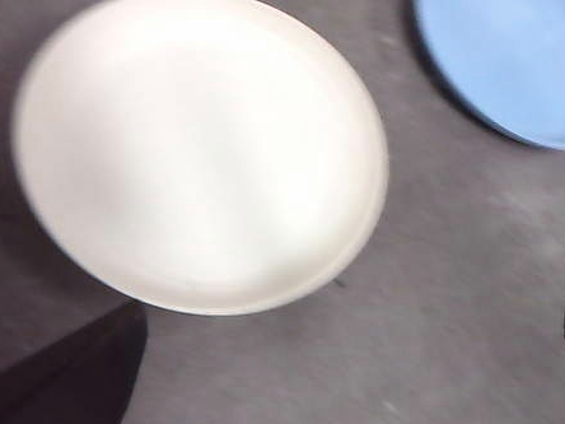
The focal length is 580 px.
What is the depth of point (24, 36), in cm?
34.1
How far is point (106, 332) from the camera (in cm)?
10.6
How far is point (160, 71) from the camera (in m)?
0.35
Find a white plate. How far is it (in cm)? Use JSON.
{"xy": [199, 152], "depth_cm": 34.3}
